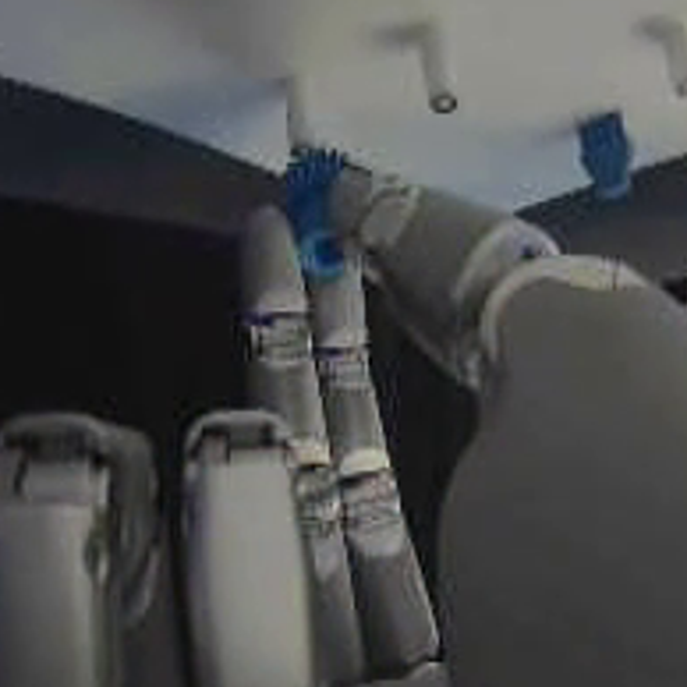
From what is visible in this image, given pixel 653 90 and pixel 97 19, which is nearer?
pixel 97 19

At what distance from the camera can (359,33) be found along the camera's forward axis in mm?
117

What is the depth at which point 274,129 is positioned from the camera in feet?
0.501

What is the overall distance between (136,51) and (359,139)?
0.083 meters

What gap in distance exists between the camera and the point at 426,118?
0.160 metres

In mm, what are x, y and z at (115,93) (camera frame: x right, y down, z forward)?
(-64, -55, 120)

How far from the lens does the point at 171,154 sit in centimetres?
15.5

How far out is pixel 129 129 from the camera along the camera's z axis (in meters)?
0.136

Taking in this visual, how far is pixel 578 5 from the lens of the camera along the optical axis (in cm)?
10.8

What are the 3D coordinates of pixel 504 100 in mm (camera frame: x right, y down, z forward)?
(53, -69, 152)

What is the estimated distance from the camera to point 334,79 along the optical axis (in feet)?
0.440

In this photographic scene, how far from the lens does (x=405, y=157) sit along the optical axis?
0.184 m

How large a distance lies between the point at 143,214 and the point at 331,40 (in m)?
0.105

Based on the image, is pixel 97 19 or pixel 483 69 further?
pixel 483 69

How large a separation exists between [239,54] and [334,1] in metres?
0.028

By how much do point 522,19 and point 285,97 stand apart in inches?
2.76

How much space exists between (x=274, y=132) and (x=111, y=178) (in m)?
0.060

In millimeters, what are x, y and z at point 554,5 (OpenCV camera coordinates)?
(53, -75, 109)

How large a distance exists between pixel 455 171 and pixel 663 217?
195 mm

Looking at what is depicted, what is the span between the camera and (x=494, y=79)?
141 mm
